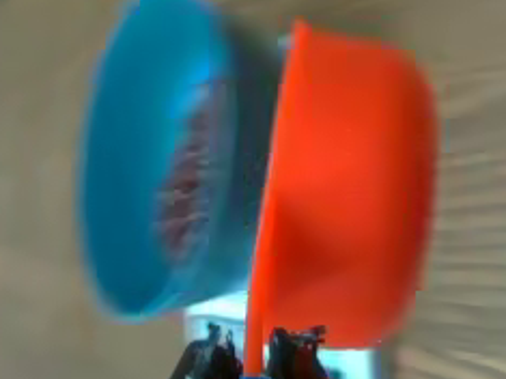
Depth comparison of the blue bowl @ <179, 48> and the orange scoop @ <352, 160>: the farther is the blue bowl.
